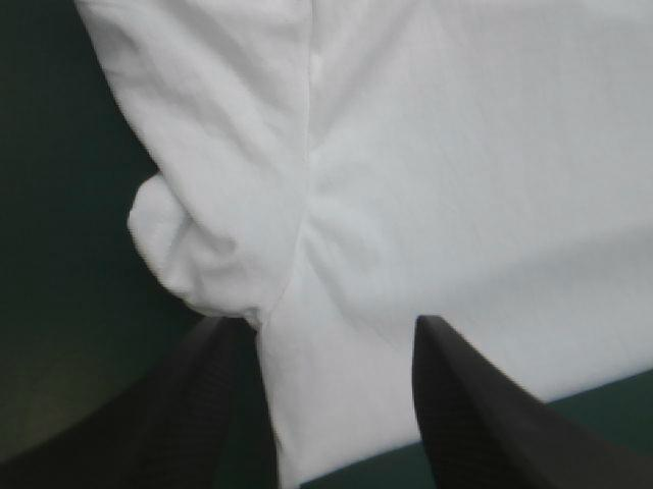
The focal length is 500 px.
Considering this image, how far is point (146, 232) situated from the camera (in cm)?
20.0

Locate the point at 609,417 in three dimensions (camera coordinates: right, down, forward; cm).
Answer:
(12.7, 8.8, 22.6)

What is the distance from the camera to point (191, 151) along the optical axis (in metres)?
0.204

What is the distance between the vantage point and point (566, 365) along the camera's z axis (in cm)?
22.5

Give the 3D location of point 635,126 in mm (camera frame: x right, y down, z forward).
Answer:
(148, -44, 242)

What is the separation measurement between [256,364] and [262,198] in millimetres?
71

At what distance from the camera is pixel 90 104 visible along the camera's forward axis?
220mm

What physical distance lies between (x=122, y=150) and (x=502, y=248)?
0.173m

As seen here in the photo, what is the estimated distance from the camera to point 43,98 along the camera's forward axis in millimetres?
218

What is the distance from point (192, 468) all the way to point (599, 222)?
213 mm

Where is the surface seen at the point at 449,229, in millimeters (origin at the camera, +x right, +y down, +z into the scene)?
(57, 5, 227)

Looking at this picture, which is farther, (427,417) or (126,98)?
(126,98)

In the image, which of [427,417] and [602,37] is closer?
[427,417]

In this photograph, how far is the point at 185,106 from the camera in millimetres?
206

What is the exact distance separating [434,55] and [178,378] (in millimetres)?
196

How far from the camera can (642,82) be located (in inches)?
9.62

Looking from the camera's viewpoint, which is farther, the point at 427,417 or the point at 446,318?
the point at 446,318

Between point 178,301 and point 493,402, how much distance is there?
0.161 meters

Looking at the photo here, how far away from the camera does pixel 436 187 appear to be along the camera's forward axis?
228 mm

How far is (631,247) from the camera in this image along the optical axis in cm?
23.5

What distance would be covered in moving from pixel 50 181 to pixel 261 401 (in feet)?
0.422
